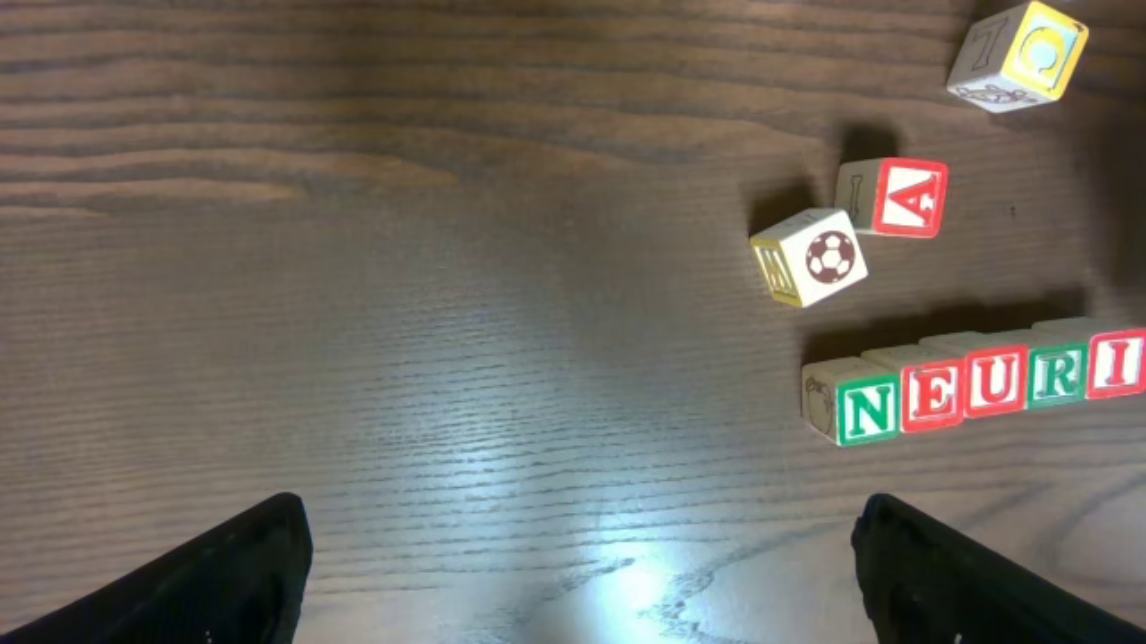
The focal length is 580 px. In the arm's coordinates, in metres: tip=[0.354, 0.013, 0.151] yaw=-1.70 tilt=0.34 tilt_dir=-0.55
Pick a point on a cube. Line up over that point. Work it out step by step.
Cube: pixel (1021, 52)
Where the gripper would land: (521, 347)
Offset right in the image ≈ 0.195 m
Offset up in the image ≈ 0.122 m
Image right, in the arm's axes = (cos(yaw), sin(yaw)) = (cos(-1.70), sin(-1.70)) = (-0.129, -0.992)
Image up, in the arm's axes = (-sin(yaw), cos(yaw)) = (0.992, -0.129)
Move = offset right × image right + offset up × image up = 0.195 × (-0.129, -0.992) + 0.122 × (0.992, -0.129) = (0.096, -0.209) m
Target = tip + move = (0.354, 0.013) + (0.096, -0.209) = (0.450, -0.196) m
Length of the move = √(0.096² + (-0.209)²) = 0.230 m
Lined up before moving (within 0.02 m)? 0.230 ≥ 0.02, so no
